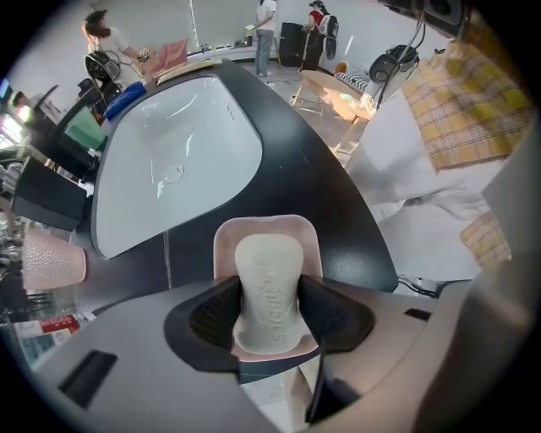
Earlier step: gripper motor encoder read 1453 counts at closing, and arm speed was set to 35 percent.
**how far is the black counter @ (338,211) from the point at (270,138) in real life
(in centimetres) Digits only.**
13

**In terms of depth, which comes first from the camera: the point at (270,138) or the point at (211,226)?**
point at (211,226)

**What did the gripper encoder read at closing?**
1453 counts

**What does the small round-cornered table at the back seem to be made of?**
Light wood

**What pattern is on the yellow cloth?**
Plaid

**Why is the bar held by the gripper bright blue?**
The bar in the gripper is white, not bright blue.

**I'd like to know which is nearer the camera: the point at (288,136) or the black counter @ (338,211).**
black counter @ (338,211)

